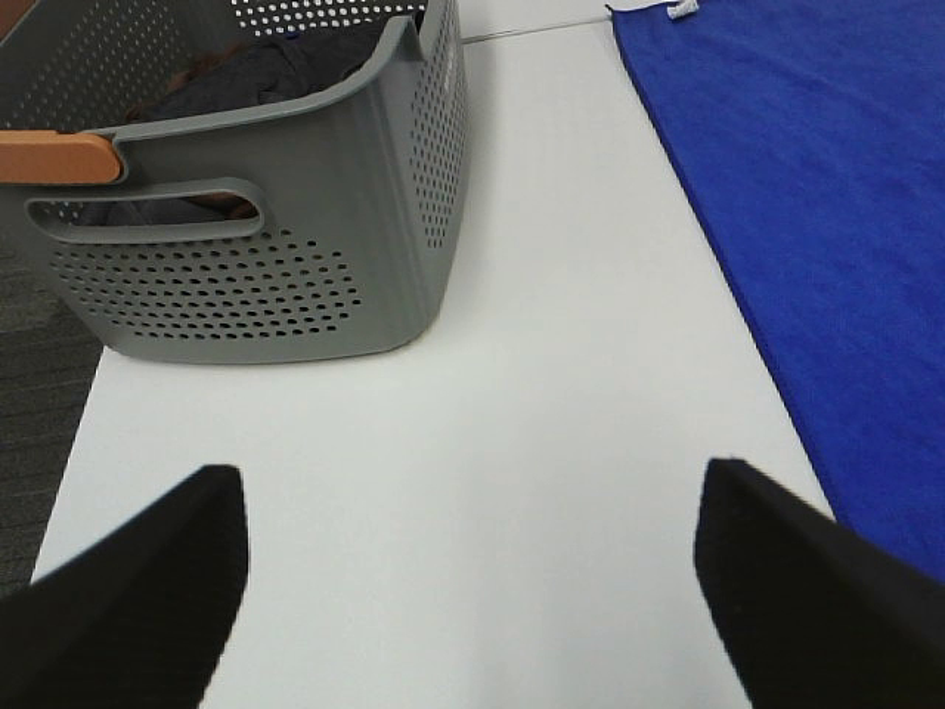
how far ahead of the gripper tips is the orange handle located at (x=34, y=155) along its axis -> To be level with the orange handle located at (x=34, y=155), the gripper must still advance 23.2cm.
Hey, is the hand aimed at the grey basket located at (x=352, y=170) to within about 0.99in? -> no
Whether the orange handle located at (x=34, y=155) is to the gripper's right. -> no
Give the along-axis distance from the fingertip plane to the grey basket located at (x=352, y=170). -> Along where the gripper points, the separation between its tips and the grey basket located at (x=352, y=170) is 25.0cm.
